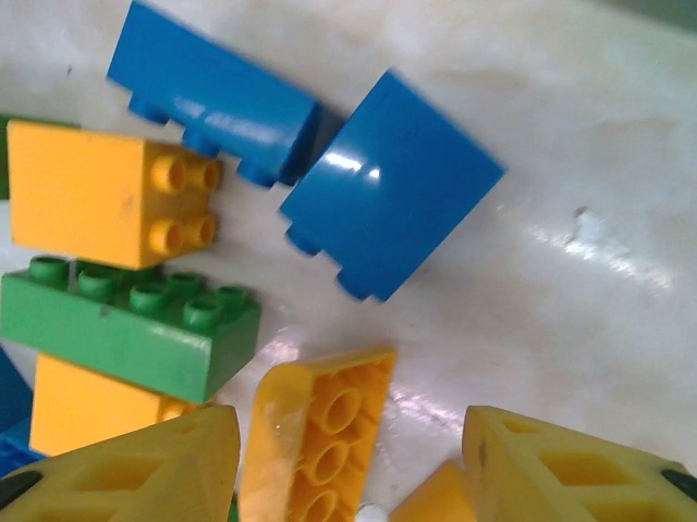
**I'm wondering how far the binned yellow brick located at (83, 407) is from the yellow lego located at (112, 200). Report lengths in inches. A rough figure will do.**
About 2 in apart.

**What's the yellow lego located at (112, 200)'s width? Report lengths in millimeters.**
I'd estimate 32 mm.

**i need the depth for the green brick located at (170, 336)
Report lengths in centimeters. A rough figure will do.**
Its depth is about 11 cm.

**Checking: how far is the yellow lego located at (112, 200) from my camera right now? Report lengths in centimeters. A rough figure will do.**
Depth: 10 cm.

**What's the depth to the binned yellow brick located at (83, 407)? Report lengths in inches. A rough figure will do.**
The depth is 5 in.

